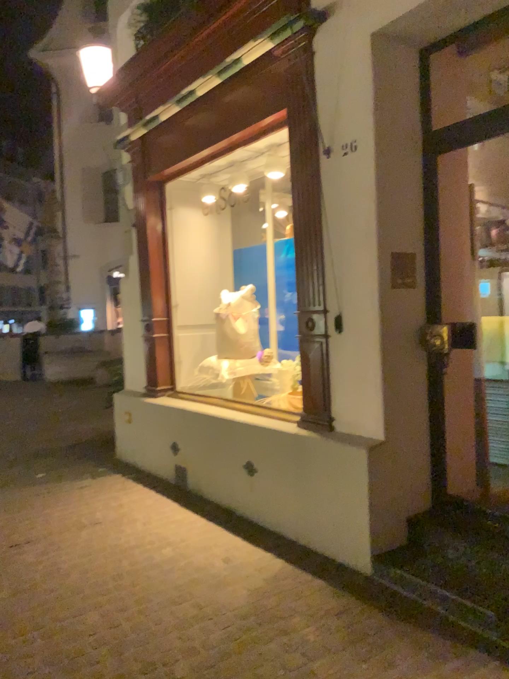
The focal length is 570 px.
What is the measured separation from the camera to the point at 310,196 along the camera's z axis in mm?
3562

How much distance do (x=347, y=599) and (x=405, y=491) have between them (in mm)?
716

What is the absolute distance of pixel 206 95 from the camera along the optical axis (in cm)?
436

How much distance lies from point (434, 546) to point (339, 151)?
2246mm

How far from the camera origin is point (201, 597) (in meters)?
2.93

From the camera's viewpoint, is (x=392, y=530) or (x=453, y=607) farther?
(x=392, y=530)

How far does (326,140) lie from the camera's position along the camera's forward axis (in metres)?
3.38

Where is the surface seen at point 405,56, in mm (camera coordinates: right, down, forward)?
(832, -1510, 3098)

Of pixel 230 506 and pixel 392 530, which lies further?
pixel 230 506

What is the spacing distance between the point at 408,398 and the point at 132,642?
189 centimetres

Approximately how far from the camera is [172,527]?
12.7ft

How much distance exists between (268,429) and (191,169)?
7.92ft

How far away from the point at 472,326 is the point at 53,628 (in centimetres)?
282

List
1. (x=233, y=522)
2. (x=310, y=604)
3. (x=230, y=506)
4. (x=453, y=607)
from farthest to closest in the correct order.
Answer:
1. (x=230, y=506)
2. (x=233, y=522)
3. (x=310, y=604)
4. (x=453, y=607)

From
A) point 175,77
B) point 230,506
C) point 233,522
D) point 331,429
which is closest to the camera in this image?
point 331,429

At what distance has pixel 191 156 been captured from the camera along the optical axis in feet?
15.8

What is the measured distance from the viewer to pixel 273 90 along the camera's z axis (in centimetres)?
379

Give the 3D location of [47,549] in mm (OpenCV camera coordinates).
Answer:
(-1324, 1396, 3648)

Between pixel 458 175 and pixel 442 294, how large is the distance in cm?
74

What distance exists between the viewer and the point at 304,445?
3.52m

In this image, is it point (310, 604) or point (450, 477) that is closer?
point (310, 604)

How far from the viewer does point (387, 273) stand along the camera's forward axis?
3.12 m

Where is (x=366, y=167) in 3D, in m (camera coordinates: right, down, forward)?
(0.62, -0.90, 3.10)
